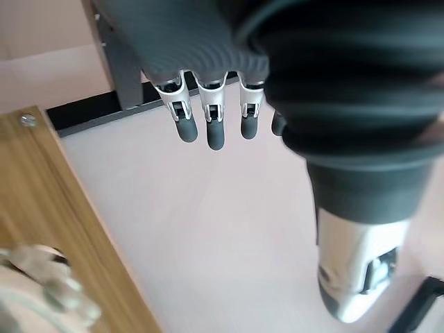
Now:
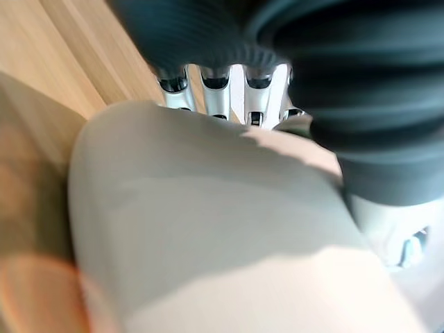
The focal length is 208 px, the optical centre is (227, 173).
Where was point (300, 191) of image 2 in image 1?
out of view
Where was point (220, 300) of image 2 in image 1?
out of view
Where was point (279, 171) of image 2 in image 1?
out of view
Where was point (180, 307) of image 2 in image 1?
out of view
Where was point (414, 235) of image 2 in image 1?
on the gripper
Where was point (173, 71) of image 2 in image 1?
on the gripper
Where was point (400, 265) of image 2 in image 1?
on the gripper
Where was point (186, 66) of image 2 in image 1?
on the gripper
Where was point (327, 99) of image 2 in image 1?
on the gripper
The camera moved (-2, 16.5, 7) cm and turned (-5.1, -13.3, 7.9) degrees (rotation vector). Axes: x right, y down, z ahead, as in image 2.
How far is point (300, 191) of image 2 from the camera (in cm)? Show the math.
In image 1: out of view, so can't triangulate
Depth by eye ≈ 6.1 cm
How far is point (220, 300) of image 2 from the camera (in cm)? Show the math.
In image 1: out of view, so can't triangulate
Depth by eye ≈ 4.7 cm
